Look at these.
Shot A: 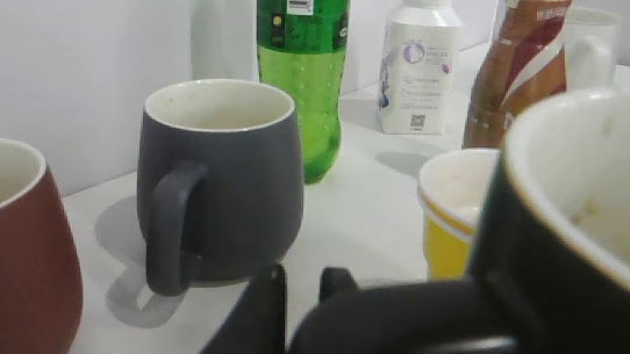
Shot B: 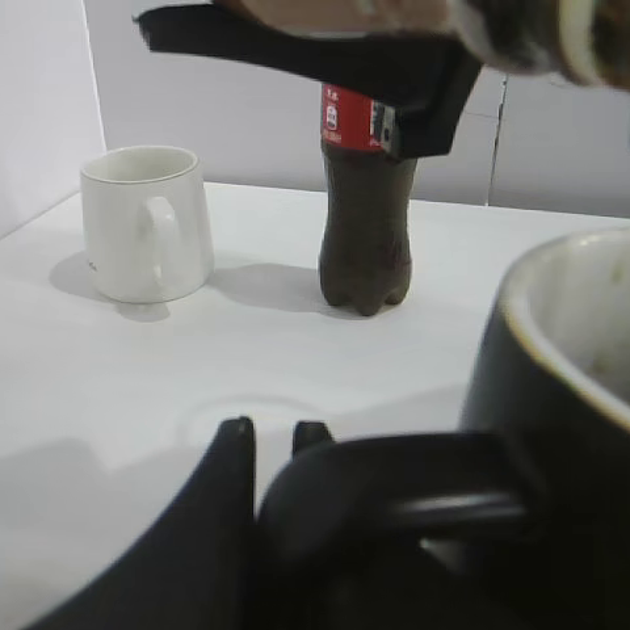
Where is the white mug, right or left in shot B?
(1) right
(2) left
(2) left
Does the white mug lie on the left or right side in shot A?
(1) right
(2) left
(1) right
